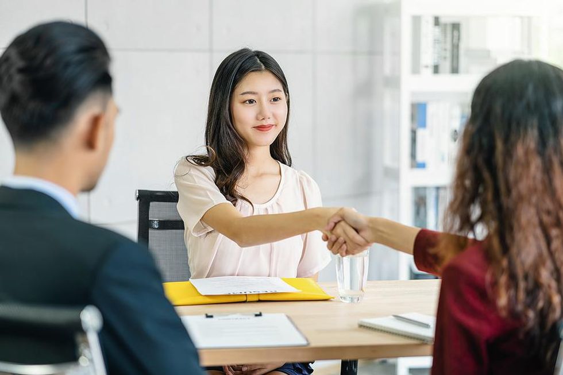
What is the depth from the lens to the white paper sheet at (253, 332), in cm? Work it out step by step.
Opposite edges: (187, 332), (298, 328)
Real size across the line of sight ~ 24.8 cm
Size in the image = sqrt((298 - 187)**2 + (332 - 328)**2) = 111 px
Focal length ~ 780 px
Depth = focal length * real size / size in the image = 780 * 24.8 / 111 = 174.3 cm
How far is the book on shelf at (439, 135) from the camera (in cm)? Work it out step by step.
Opposite edges: (439, 101), (439, 168)
Real size across the line of sight ~ 34.8 cm
Size in the image = 168 - 101 = 67 px
Depth = focal length * real size / size in the image = 780 * 34.8 / 67 = 405.1 cm
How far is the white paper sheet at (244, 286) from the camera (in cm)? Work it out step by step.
Opposite edges: (193, 286), (288, 284)
Real size across the line of sight ~ 26.3 cm
Size in the image = sqrt((288 - 193)**2 + (286 - 284)**2) = 95 px
Depth = focal length * real size / size in the image = 780 * 26.3 / 95 = 215.9 cm
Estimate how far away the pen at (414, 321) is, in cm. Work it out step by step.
Opposite edges: (393, 315), (430, 327)
Real size across the line of sight ~ 9.2 cm
Size in the image = sqrt((430 - 393)**2 + (327 - 315)**2) = 39 px
Depth = focal length * real size / size in the image = 780 * 9.2 / 39 = 184.0 cm
